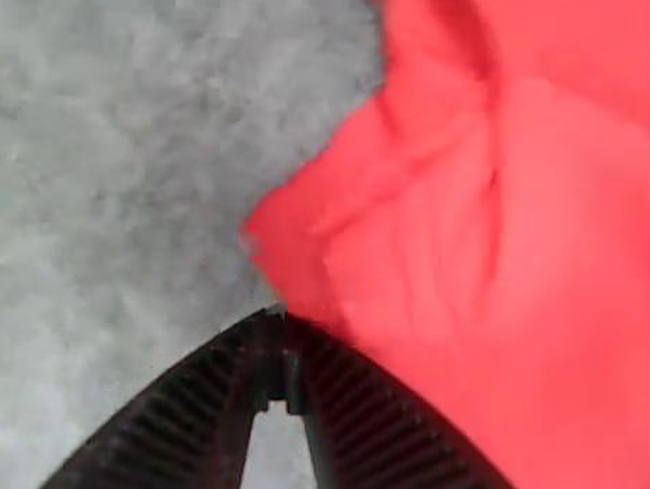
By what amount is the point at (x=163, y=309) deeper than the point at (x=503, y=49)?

0.031 meters

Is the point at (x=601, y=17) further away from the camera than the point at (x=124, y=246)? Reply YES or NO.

NO

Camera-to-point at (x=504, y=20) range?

0.092 meters

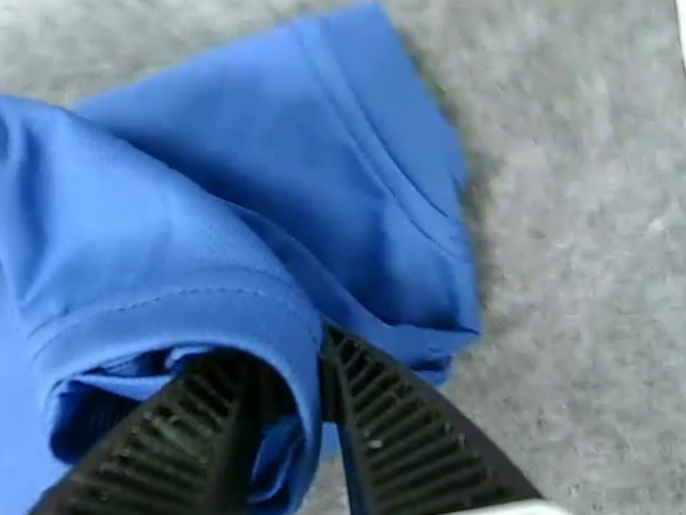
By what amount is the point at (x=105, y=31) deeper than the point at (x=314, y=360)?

0.056 meters

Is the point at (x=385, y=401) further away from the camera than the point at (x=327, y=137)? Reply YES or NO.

NO

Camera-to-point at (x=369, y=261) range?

0.179 meters

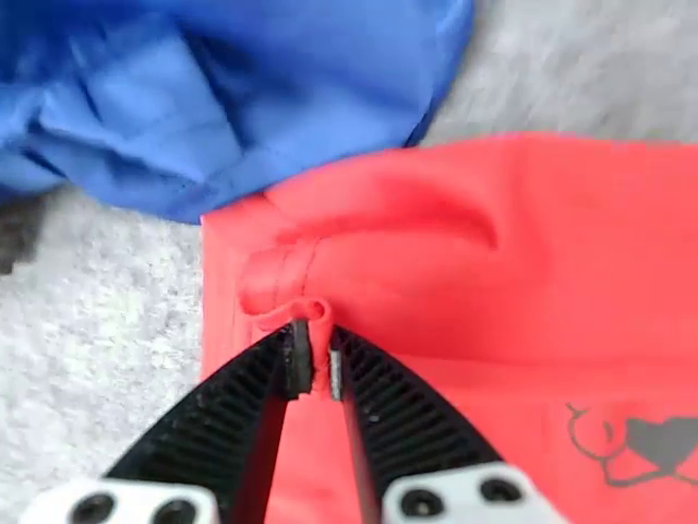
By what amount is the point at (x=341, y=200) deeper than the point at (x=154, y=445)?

0.054 meters

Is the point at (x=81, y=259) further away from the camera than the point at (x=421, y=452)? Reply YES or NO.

YES

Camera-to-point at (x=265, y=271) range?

0.143 meters

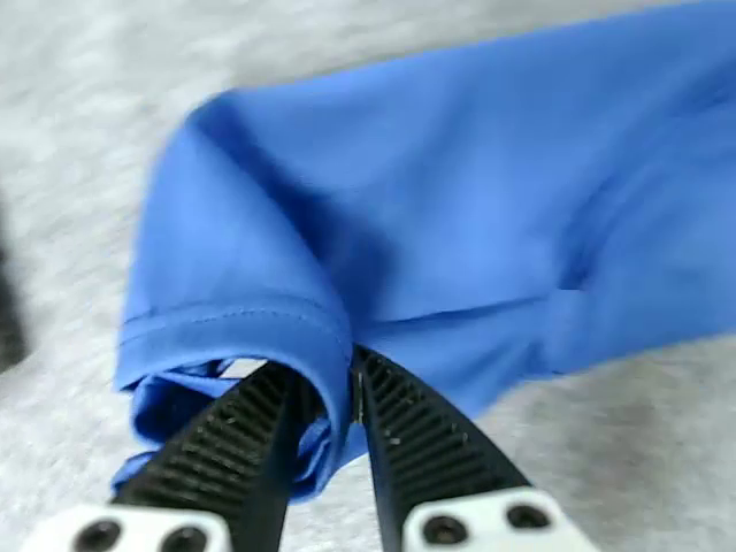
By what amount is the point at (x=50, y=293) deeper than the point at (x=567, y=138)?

0.044 meters

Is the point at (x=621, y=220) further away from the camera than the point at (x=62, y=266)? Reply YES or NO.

NO

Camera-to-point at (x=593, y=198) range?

0.190 meters

